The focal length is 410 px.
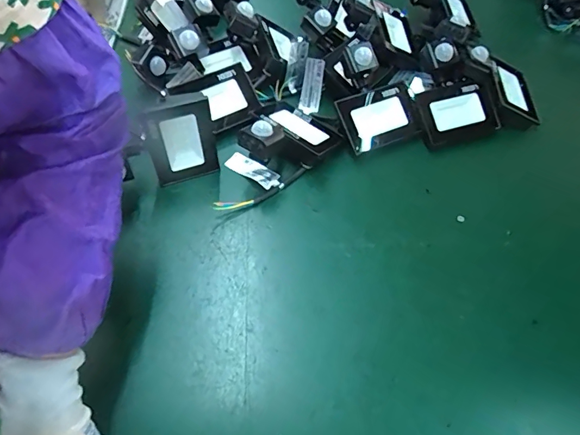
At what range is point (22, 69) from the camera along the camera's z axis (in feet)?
0.80

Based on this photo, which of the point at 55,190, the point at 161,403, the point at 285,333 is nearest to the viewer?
the point at 55,190

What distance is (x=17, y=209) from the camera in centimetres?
27.2

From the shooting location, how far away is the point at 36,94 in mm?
259

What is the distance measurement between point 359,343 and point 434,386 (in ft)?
0.26

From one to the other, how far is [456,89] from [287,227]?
11.80 inches

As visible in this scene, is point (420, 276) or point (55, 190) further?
point (420, 276)

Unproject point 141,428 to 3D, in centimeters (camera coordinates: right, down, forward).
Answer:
(-13.2, 18.8, 36.7)

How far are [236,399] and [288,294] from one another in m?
0.12

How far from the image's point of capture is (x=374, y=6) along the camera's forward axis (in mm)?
614

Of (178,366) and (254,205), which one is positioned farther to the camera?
(254,205)

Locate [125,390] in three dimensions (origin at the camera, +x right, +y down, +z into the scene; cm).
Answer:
(-15.4, 16.2, 38.6)

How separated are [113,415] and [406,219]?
14.56 inches

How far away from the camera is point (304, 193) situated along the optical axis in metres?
0.50

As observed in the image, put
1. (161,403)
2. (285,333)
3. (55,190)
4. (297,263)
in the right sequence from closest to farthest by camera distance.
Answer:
(55,190), (161,403), (285,333), (297,263)

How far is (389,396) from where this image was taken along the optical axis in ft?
1.29

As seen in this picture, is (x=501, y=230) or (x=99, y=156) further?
(x=501, y=230)

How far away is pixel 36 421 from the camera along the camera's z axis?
268mm

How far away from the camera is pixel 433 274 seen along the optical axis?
18.43 inches

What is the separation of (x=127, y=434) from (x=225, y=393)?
0.09 m

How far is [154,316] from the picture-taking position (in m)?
0.43

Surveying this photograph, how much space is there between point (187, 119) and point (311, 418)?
32.5 centimetres

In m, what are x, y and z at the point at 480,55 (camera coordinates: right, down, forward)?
(0.245, -0.209, 0.534)
